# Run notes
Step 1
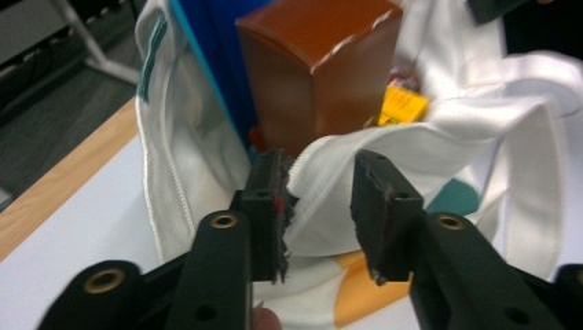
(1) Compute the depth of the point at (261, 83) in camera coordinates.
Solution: 14.8cm
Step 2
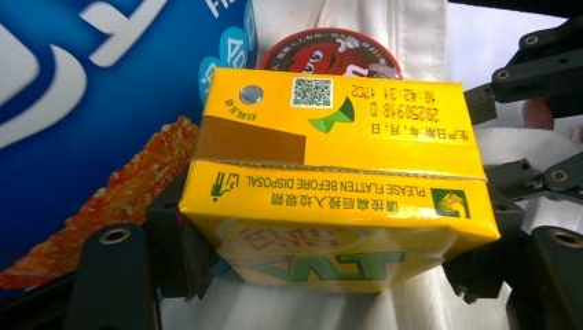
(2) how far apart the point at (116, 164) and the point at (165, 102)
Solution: 2.0cm
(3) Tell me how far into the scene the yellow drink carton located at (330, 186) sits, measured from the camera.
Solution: 6.6cm
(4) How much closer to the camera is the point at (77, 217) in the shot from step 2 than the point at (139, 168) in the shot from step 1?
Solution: 25.9cm
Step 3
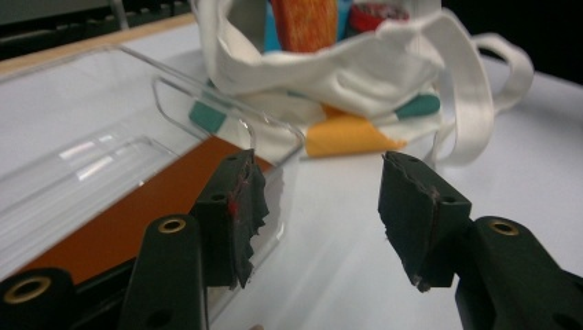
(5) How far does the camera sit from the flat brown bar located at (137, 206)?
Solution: 12.8cm
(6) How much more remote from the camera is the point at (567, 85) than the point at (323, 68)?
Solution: 19.1cm
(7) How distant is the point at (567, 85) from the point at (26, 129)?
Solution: 61.4cm
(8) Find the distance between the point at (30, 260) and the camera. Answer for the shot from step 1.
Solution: 27.7cm
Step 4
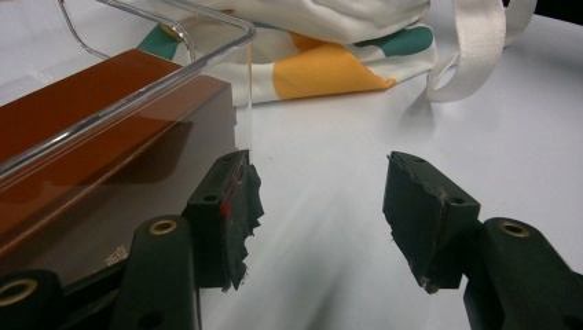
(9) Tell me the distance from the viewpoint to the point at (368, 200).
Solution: 15.3cm
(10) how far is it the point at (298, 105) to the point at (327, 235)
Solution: 10.0cm
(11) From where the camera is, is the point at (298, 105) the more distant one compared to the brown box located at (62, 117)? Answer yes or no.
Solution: Yes
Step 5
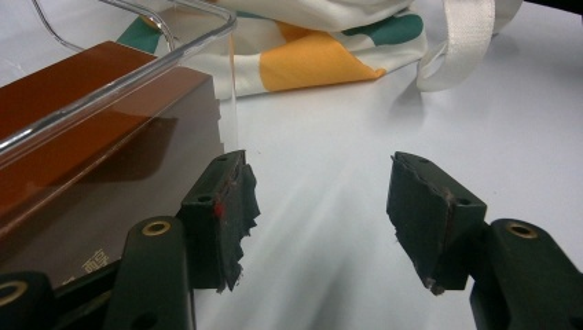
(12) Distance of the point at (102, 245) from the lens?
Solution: 7.6cm
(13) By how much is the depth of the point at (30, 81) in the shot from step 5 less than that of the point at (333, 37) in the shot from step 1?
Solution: 3.2cm
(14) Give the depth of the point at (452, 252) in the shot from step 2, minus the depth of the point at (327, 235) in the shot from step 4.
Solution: -6.3cm
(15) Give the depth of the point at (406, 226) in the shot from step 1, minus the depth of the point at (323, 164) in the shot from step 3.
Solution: -17.0cm
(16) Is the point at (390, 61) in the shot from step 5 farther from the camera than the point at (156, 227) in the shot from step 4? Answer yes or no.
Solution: Yes
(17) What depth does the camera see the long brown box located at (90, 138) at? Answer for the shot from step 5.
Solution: 7.8cm
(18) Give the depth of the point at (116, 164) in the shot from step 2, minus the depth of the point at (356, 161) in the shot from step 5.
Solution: -9.2cm
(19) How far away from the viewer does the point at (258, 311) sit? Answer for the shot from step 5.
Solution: 11.0cm
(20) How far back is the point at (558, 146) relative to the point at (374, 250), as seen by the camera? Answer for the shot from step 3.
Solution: 10.4cm
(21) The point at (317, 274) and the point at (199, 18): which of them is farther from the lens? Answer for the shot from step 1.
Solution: The point at (317, 274)
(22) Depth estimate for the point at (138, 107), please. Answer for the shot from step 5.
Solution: 8.6cm
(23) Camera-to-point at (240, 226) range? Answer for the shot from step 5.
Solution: 8.0cm
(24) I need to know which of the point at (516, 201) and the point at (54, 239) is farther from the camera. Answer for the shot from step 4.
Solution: The point at (516, 201)
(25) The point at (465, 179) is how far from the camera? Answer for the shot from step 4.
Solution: 17.0cm
